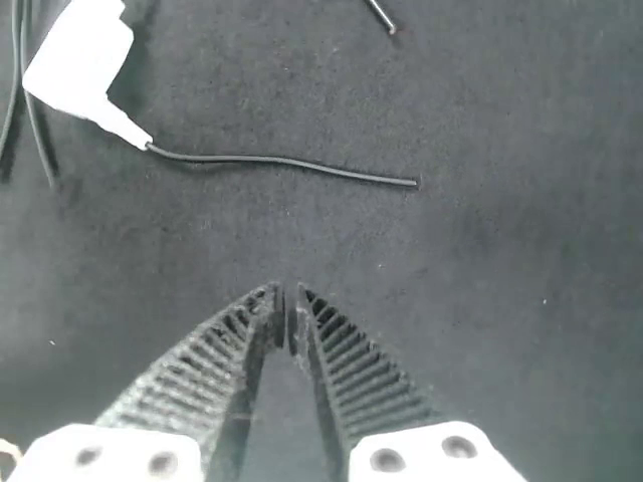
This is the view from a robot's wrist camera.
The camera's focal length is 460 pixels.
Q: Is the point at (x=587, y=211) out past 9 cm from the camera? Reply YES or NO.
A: YES
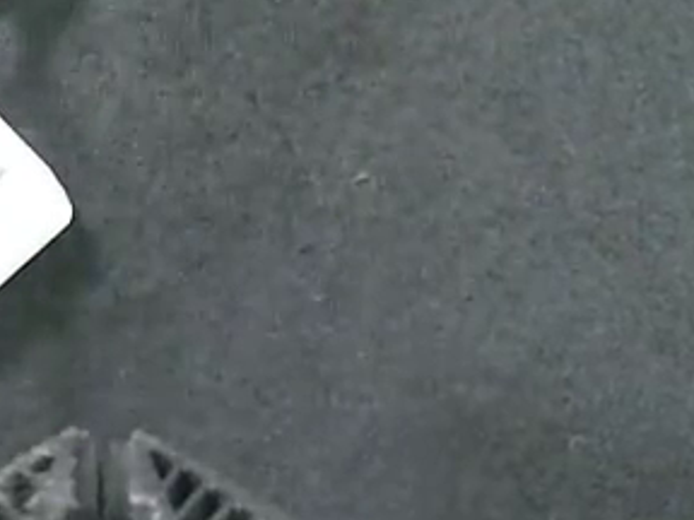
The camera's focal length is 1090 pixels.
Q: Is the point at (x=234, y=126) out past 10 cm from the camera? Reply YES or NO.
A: YES
